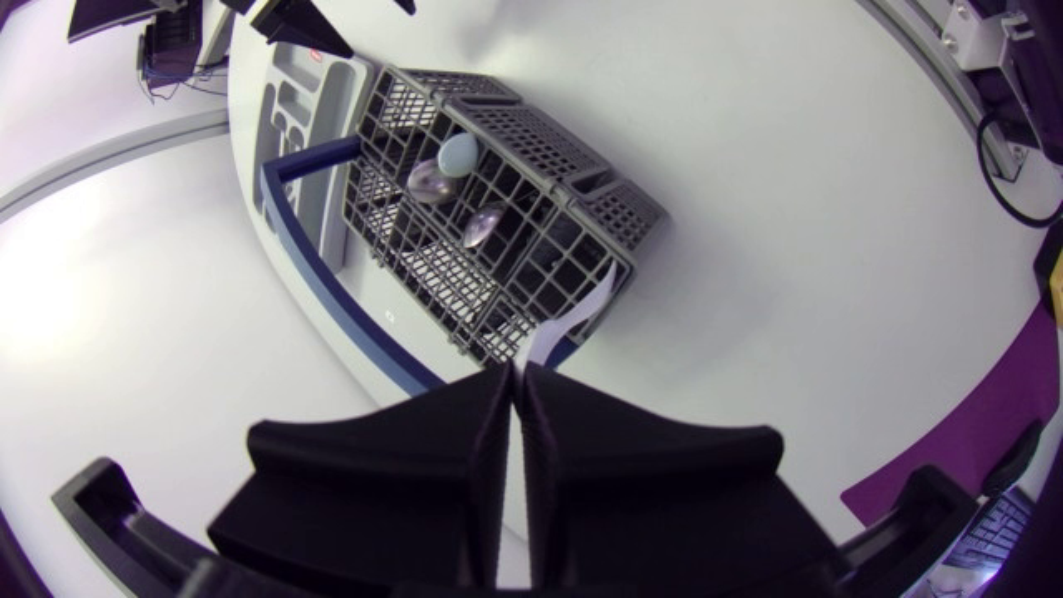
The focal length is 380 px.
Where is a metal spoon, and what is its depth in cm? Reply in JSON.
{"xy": [482, 225], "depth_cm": 20.1}
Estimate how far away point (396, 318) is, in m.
0.531
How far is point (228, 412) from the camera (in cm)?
52.1
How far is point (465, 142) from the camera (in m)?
0.198
